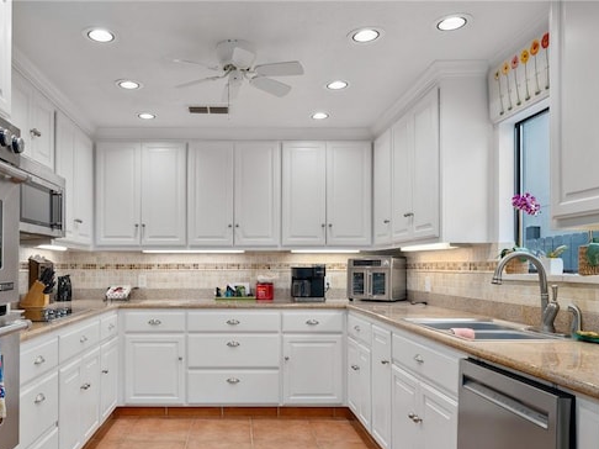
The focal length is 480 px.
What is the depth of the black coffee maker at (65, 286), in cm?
410.5
